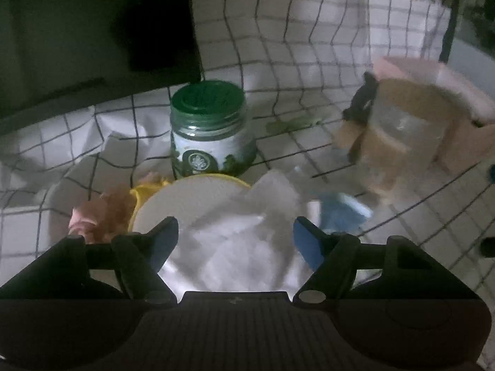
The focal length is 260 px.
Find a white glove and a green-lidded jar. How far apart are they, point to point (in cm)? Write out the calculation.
White glove: at (234, 242), depth ≈ 16.2 cm
Green-lidded jar: at (208, 129), depth ≈ 20.9 cm
Gap in the image plane ≈ 7.9 cm
Depth gap = 20.9 - 16.2 = 4.7 cm
Straight-line distance = √(gap in the image plane² + depth gap²) = √(7.9² + 4.7²) = 9.2 cm
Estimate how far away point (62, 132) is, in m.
0.279
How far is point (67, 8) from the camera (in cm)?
16.0
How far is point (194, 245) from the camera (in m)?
0.161
